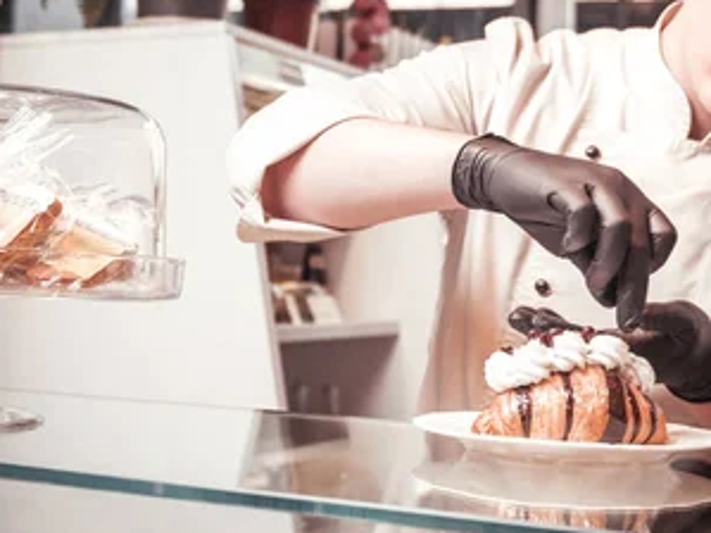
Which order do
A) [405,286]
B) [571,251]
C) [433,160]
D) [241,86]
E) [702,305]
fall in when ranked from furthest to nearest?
[405,286]
[241,86]
[702,305]
[433,160]
[571,251]

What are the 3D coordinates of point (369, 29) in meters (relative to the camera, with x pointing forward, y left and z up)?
(3.80, -0.04, 0.68)

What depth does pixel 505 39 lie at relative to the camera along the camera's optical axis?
173 cm

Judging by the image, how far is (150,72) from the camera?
9.53 feet

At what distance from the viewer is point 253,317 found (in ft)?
9.16

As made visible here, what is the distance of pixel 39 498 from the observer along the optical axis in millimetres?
1440

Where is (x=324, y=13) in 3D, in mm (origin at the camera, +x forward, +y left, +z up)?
(4039, 94, 769)

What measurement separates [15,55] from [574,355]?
7.79 ft

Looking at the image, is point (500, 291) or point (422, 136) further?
point (500, 291)

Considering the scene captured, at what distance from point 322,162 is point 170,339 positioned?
61.2 inches

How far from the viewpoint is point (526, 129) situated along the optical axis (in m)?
1.69

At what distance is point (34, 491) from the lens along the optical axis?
55.6 inches

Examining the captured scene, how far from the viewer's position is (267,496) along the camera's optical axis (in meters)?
0.82

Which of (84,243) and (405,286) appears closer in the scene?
(84,243)

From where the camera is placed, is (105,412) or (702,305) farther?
(702,305)

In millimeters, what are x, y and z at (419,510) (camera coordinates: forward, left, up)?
(774, -36, -139)

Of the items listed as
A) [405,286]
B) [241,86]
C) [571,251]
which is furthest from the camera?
[405,286]

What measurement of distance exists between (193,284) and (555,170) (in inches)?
73.5

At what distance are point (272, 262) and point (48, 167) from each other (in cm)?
217

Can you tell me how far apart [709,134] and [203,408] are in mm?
695

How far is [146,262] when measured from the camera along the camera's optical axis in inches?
45.7

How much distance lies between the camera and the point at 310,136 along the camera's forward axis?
1.37 meters

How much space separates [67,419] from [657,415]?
0.49m
